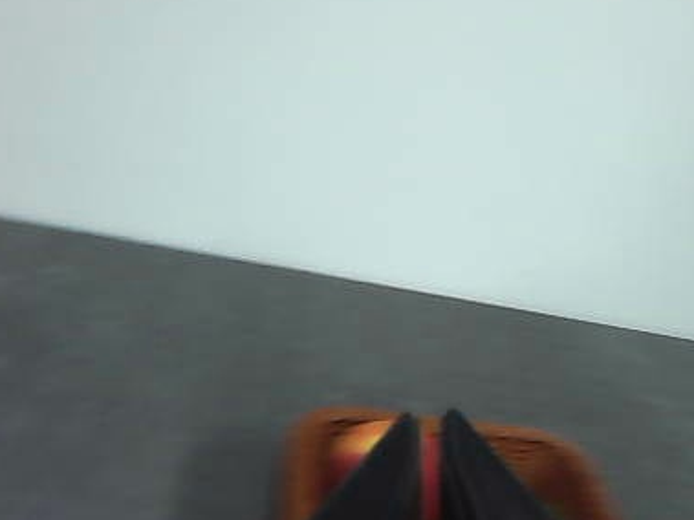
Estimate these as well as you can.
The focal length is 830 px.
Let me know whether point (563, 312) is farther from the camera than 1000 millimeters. No
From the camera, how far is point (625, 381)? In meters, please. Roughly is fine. That's 0.77 meters.
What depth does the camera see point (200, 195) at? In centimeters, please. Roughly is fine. 78 centimeters from the camera.
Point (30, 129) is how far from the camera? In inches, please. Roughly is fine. Estimated at 29 inches.
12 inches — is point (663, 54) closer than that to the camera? No
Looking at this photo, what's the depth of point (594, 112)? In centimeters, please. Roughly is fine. It's about 75 centimeters away.
